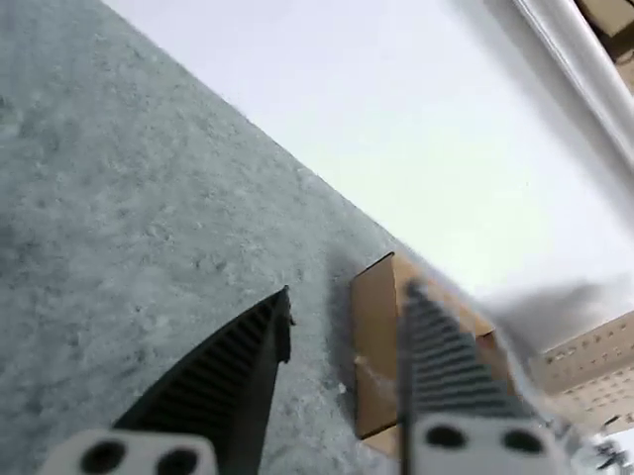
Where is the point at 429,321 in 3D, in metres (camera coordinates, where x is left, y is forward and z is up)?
(-0.028, 0.110, -0.020)

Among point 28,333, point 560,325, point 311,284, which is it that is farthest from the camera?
point 560,325

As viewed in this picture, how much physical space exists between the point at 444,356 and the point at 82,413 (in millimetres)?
160

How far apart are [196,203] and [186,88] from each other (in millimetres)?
136

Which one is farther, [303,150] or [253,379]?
[303,150]

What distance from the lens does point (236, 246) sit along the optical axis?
318mm

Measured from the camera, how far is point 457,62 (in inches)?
16.13

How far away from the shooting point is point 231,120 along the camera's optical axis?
417 millimetres

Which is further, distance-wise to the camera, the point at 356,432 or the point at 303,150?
the point at 303,150

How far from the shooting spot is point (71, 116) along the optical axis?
0.279 metres

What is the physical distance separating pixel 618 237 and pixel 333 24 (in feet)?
1.363

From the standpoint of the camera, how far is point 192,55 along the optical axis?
1.339ft

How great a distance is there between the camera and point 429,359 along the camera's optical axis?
0.315ft

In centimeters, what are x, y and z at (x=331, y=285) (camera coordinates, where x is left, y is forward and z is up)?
(-1.2, 37.6, -4.0)

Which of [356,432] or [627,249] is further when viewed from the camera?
[627,249]

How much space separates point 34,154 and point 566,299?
61.2 cm

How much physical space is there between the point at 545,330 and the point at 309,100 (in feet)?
1.531

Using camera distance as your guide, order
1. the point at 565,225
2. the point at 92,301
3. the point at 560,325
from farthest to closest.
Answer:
the point at 560,325 → the point at 565,225 → the point at 92,301

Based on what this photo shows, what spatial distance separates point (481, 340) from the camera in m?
0.441

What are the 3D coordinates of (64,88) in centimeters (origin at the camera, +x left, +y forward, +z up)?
(16.2, 28.8, 9.7)

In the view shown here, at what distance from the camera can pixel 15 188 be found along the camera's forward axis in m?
0.223

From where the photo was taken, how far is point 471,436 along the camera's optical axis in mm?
73

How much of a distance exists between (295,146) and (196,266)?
0.221 m
